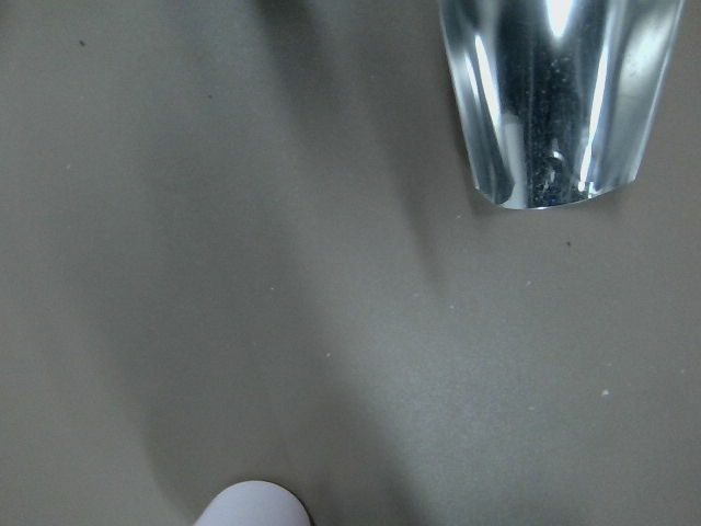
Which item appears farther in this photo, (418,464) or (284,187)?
(418,464)

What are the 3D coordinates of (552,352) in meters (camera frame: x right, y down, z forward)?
(0.102, 0.046, 0.257)

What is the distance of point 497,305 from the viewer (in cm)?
25.4

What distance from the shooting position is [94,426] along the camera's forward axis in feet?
0.890

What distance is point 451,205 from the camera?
0.812 feet

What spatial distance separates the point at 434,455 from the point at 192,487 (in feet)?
0.434

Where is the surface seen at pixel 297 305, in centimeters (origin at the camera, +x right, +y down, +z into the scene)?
(-2.8, 2.2, 25.8)

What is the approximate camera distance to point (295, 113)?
0.243m

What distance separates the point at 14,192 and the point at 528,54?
25.2 cm

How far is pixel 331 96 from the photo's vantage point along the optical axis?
9.49 inches

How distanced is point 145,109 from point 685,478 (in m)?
0.335

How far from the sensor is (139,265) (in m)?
0.257

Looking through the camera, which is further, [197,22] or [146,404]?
[146,404]

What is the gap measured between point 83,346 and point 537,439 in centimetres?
24.2

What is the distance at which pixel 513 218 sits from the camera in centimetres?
24.8

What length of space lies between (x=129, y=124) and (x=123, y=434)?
0.162 m

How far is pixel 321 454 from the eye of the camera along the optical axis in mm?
270

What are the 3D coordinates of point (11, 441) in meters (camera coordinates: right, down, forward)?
(-0.185, 0.098, 0.274)

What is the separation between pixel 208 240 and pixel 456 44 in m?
0.147

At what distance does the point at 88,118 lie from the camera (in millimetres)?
246
